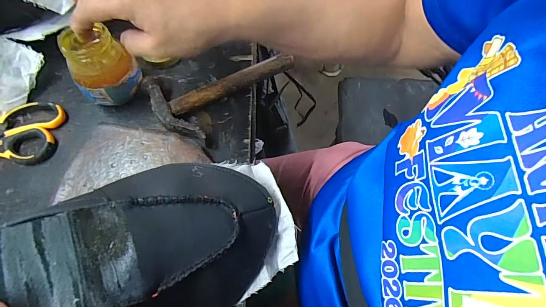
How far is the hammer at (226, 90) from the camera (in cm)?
39.8
